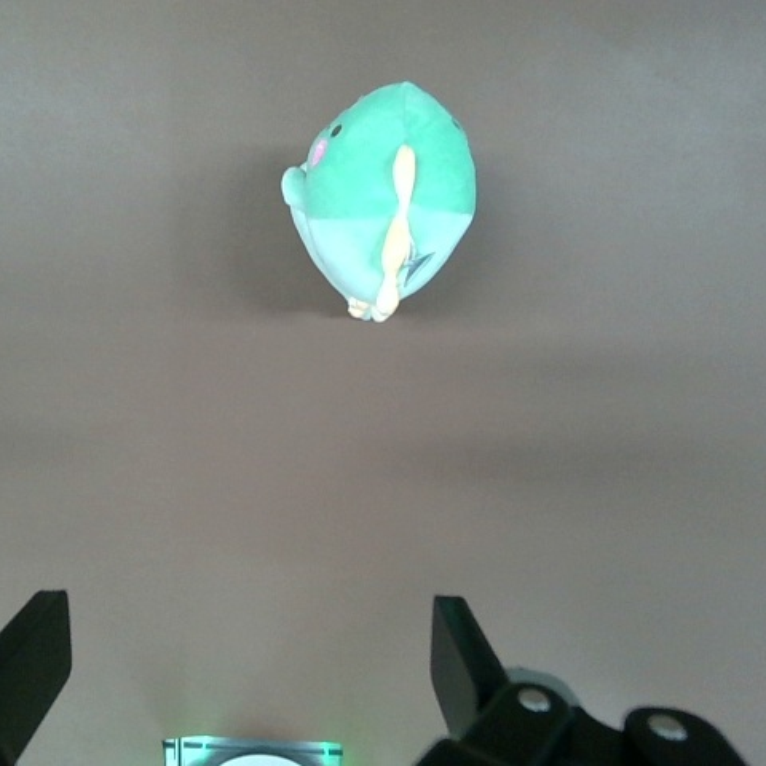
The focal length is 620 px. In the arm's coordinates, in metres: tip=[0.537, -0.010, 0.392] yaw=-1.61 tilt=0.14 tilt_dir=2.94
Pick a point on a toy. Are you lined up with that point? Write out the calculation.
Toy: at (380, 195)
Going straight down, the gripper lands at: (290, 341)
Gap right in the picture ≈ 0.055 m
Gap up in the picture ≈ 0.114 m
Picture right, in the arm's axes = (cos(yaw), sin(yaw)) = (cos(-1.61), sin(-1.61)) = (-0.039, -0.999)
Picture up, in the arm's axes = (-sin(yaw), cos(yaw)) = (0.999, -0.039)
Move = gap right × picture right + gap up × picture up = 0.055 × (-0.039, -0.999) + 0.114 × (0.999, -0.039) = (0.112, -0.059) m
New position = tip + move = (0.537, -0.010) + (0.112, -0.059) = (0.649, -0.069) m
Length of the move = √(0.112² + (-0.059)²) = 0.127 m
Lined up (within 0.02 m)? 0.127 ≥ 0.02, so no
